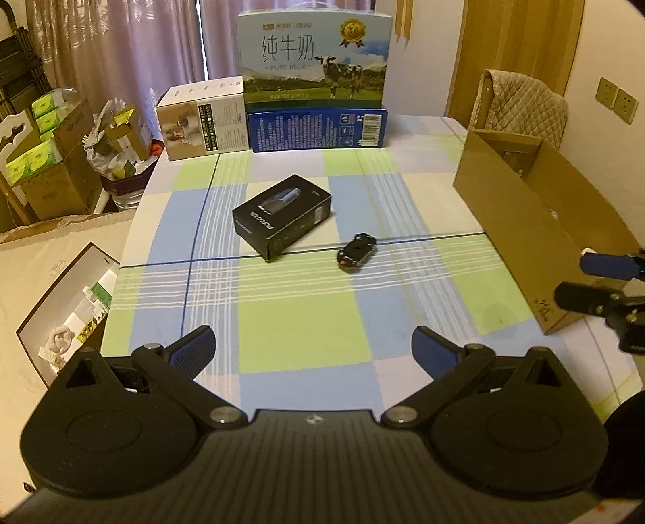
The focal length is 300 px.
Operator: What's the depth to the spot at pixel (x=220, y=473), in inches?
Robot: Depth: 1.6 in.
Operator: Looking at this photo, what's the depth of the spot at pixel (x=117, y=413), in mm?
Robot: The camera is 51 mm from the spot at pixel (x=117, y=413).
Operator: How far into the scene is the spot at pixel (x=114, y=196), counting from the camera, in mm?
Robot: Somewhere near 1010 mm.
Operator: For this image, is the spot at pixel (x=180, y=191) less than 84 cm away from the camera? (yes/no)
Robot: yes
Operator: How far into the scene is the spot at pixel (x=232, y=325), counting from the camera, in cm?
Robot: Maybe 34.8 cm.
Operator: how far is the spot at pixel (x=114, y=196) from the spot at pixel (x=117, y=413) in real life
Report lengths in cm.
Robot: roughly 125.6 cm
